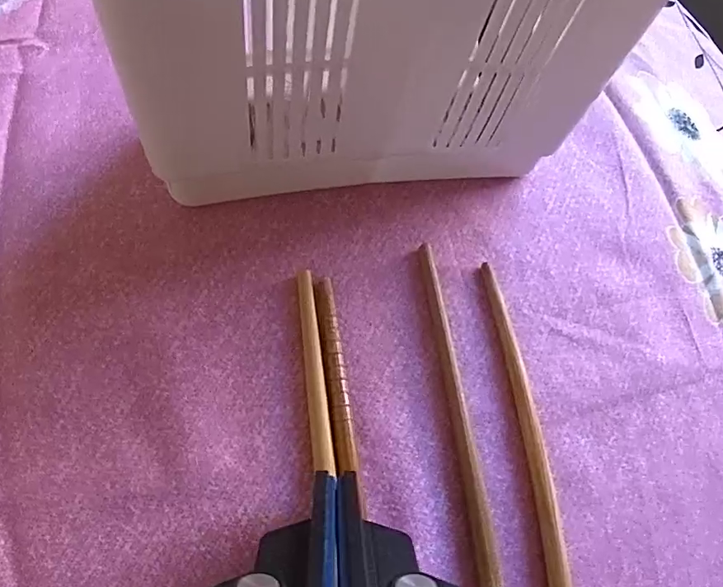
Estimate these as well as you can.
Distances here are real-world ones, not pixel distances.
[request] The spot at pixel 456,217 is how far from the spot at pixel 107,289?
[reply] about 12 centimeters
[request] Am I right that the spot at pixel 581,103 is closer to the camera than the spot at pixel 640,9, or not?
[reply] no
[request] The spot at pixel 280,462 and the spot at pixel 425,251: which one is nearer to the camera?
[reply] the spot at pixel 280,462
